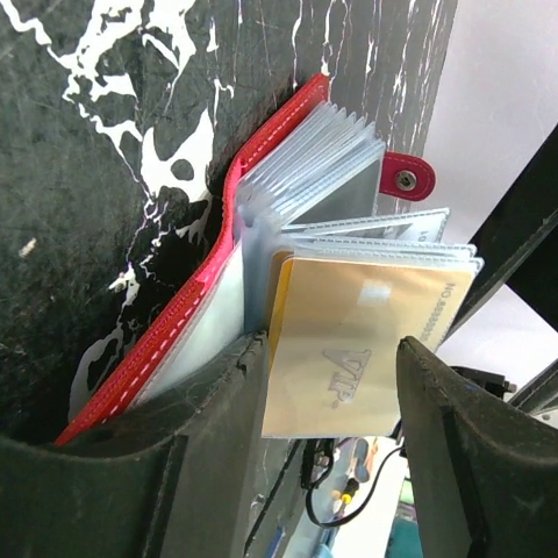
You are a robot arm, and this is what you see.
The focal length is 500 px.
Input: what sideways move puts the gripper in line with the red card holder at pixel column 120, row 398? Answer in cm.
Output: Left 3.9 centimeters
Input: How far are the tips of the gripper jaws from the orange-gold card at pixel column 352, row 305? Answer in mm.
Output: 15 millimeters
